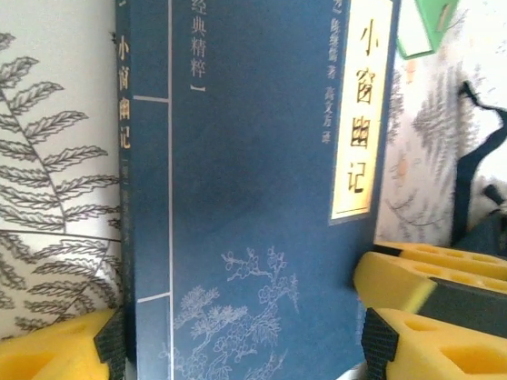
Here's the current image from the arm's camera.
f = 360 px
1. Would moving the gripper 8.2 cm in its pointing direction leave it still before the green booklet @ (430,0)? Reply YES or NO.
YES
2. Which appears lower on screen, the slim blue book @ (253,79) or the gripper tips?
the gripper tips
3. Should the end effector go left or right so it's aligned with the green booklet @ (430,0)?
right
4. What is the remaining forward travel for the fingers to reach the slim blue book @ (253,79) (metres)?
about 0.042 m
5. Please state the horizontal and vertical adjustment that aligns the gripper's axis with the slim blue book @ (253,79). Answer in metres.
right 0.002 m; up 0.057 m
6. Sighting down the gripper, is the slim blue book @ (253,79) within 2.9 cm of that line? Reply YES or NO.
NO
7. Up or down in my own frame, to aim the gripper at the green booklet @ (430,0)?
up
